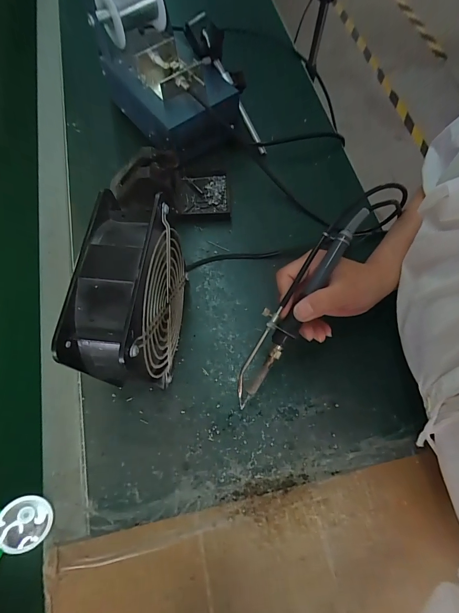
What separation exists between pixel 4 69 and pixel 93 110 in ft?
1.92

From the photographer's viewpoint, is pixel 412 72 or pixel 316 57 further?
pixel 412 72

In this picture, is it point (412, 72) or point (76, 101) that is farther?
point (412, 72)

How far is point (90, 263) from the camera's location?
234mm

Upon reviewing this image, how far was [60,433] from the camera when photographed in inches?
12.88

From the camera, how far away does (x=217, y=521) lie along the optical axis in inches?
11.69

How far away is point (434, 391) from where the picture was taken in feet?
0.86

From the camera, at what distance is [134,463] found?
1.055ft

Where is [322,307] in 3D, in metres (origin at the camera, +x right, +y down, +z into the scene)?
(0.081, 0.001, 0.281)

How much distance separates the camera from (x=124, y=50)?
35.0 centimetres

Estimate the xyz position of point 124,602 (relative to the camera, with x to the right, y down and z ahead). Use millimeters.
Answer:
(-90, 253, 277)

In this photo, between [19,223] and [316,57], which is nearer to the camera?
[19,223]

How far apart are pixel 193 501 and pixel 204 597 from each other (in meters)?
0.07

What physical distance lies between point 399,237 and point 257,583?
34.6 cm

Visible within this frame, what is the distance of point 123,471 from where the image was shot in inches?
12.56

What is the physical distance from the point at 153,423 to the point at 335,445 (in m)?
0.19

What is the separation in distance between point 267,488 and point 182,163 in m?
0.39

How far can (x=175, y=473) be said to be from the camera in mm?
319

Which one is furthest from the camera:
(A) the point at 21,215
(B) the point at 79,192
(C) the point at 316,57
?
(C) the point at 316,57

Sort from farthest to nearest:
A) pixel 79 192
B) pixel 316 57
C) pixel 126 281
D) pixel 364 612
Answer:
pixel 316 57 > pixel 79 192 > pixel 364 612 > pixel 126 281

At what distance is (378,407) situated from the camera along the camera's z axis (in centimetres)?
33.4

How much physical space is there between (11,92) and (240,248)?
858mm

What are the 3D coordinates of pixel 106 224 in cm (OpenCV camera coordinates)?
(-10.1, -6.7, 26.7)
